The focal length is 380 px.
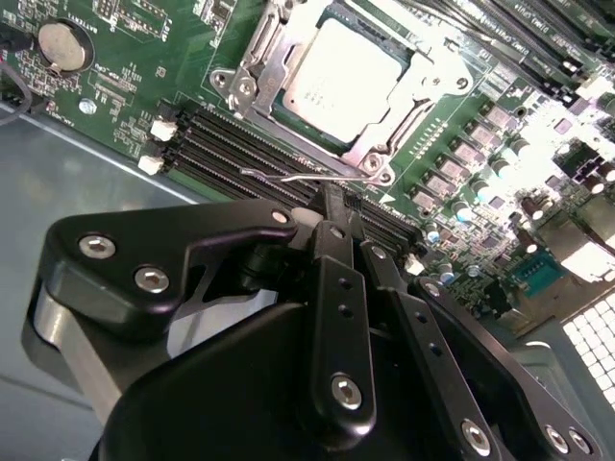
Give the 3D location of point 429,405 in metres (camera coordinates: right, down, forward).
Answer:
(0.023, 0.033, 0.070)

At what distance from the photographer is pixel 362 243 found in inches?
5.03

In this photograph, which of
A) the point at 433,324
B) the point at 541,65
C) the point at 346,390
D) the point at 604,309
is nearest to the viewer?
the point at 346,390

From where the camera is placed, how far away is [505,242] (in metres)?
0.216

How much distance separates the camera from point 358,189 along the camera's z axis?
8.02 inches

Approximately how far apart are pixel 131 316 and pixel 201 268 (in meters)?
0.028

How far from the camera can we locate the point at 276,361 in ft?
0.239

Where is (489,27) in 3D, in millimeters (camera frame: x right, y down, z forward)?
(75, -83, 154)

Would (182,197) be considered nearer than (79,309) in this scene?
No

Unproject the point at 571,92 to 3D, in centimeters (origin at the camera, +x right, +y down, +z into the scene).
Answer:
(10.9, -5.6, 15.5)

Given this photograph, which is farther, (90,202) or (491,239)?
(491,239)

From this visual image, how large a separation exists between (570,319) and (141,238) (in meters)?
0.214

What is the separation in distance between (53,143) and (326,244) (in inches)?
6.20

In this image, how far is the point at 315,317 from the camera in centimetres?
7.9

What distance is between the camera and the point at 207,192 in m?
0.209

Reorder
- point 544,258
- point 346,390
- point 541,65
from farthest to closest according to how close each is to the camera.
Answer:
point 544,258 → point 541,65 → point 346,390

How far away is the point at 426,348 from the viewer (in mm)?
83

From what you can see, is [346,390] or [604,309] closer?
[346,390]

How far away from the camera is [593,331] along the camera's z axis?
184mm

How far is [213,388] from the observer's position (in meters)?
0.062

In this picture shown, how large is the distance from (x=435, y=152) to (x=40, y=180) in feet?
0.650

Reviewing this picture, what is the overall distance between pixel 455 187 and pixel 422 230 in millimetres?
30

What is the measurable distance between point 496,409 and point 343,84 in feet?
0.438
